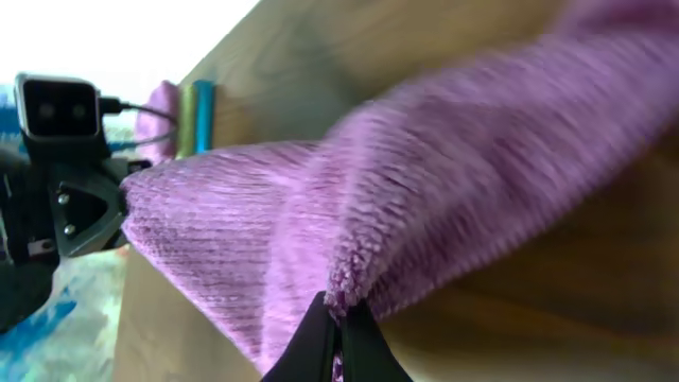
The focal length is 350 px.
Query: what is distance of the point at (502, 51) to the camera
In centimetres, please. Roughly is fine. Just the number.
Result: 18
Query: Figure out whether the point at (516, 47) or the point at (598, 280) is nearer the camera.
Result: point at (598, 280)
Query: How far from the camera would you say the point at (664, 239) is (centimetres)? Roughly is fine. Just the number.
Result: 13
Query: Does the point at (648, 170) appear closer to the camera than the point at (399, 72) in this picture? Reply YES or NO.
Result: YES
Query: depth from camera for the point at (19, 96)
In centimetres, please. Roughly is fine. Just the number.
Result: 23
